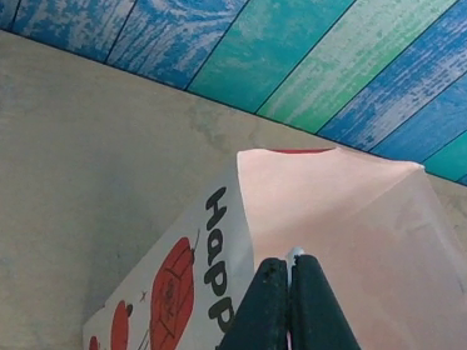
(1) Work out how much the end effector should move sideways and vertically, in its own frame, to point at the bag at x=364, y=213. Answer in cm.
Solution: right 4.3, down 10.1
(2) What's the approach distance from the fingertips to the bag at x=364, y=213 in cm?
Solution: 14.9
